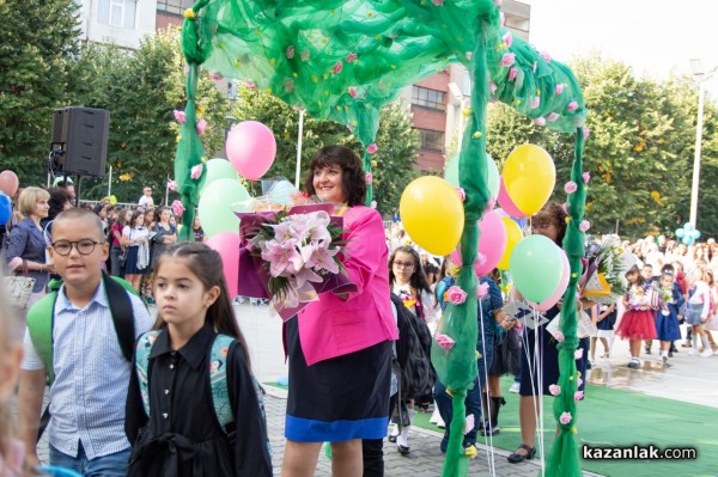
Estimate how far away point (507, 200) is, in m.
5.684
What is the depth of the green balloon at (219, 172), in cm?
534.8
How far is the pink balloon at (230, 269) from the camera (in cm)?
397.7
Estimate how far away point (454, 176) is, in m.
4.775
